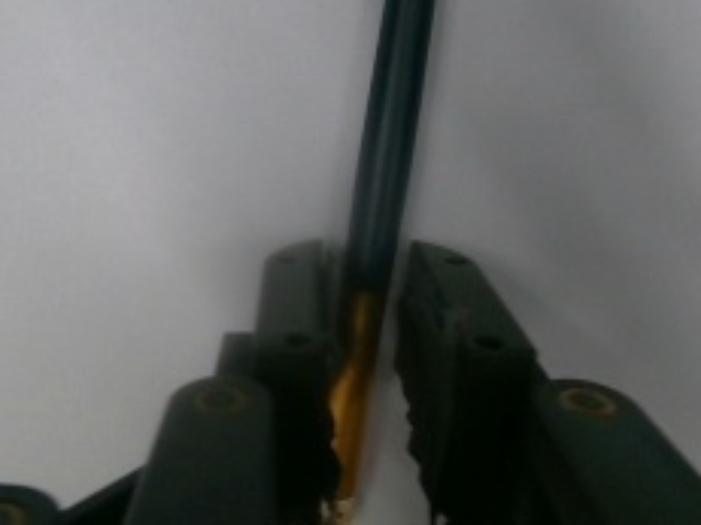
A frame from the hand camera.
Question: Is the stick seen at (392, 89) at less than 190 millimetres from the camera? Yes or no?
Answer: Yes

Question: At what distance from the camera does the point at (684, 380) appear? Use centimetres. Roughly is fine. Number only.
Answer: 12

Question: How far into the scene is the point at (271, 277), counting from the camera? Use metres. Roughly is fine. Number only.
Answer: 0.09

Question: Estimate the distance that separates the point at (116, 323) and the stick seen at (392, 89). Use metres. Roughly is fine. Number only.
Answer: 0.06

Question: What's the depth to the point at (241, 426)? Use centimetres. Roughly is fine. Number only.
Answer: 6

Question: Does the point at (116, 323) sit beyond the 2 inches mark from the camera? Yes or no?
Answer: Yes

